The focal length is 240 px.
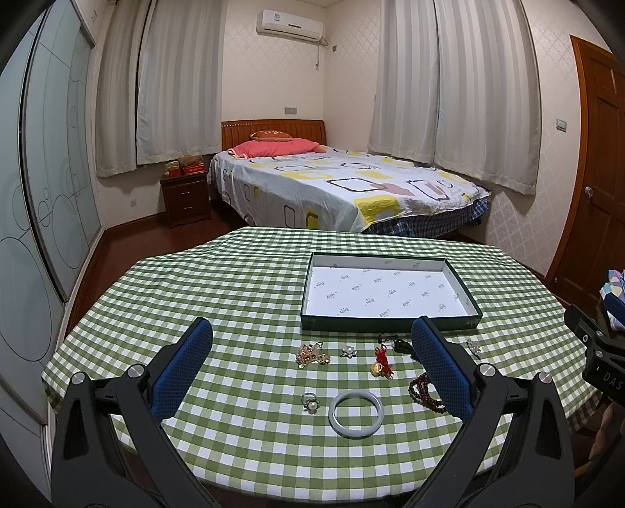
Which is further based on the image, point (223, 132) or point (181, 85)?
point (223, 132)

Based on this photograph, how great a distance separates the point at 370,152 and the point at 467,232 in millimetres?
1302

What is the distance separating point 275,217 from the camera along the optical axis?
49.54 inches

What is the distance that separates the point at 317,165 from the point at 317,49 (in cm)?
227.9

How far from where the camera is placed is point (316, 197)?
93.1 centimetres

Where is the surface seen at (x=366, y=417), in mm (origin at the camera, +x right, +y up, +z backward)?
(66, -207, -243)

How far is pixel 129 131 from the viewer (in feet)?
5.08

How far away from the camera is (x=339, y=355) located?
339 mm

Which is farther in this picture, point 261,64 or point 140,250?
point 261,64

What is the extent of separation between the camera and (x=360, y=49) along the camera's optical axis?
2.01 meters

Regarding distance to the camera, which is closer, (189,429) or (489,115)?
(189,429)

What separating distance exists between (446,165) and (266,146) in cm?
165.7

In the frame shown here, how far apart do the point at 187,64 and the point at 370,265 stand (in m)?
2.58

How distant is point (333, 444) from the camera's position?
8.35 inches

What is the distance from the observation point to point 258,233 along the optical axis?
76.1 centimetres

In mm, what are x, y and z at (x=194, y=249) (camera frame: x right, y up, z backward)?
(-361, 6, -672)

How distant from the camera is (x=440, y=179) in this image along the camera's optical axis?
4.631 feet
